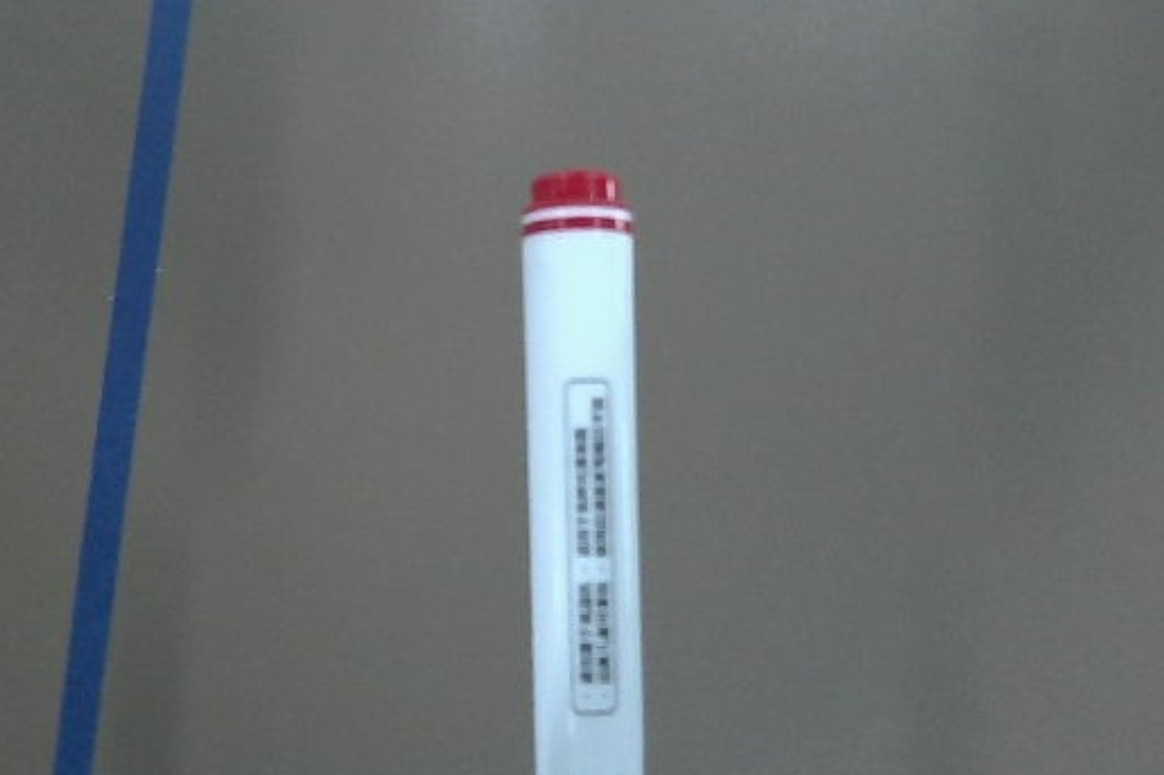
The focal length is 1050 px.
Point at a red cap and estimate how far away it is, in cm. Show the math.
Location: (568, 199)
Endpoints: (531, 202), (621, 200)
Apparent size = √((621 − 531)² + (202 − 200)²) = 90 px
Real size ≈ 1.2 cm
Distance from the camera = focal length × real size ÷ apparent size = 1050 × 1.2 ÷ 90 = 14.0 cm
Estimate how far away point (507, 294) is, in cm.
29.2
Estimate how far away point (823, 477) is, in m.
0.30
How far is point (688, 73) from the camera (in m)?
0.30
